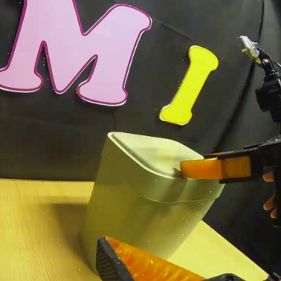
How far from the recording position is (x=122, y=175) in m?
0.38

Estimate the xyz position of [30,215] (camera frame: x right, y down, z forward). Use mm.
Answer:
(-255, 213, 509)

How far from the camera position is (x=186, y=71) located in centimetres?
66.6

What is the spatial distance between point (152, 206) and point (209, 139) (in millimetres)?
634

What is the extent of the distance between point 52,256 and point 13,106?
393mm

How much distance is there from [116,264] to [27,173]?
1.901ft

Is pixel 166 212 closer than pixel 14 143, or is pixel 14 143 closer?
pixel 166 212

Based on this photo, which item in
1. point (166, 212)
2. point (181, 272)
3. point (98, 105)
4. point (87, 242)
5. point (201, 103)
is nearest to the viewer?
point (181, 272)

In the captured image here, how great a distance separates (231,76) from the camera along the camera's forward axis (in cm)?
80.2

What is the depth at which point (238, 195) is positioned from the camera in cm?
100.2

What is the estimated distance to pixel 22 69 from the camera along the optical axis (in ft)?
1.43

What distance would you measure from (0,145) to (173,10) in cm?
61.7

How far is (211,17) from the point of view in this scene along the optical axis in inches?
24.56

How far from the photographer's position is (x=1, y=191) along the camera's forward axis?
54.5 cm

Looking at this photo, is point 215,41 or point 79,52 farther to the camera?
point 215,41

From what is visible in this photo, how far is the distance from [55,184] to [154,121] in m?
0.37

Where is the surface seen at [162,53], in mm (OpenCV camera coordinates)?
(75, -253, 601)

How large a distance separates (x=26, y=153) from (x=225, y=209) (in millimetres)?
920

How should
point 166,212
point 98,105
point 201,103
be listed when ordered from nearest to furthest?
point 166,212
point 98,105
point 201,103

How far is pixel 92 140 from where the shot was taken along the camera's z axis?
2.132ft

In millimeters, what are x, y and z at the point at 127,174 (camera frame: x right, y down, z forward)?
(-19, 61, 372)

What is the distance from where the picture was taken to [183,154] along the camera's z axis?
45.3 cm
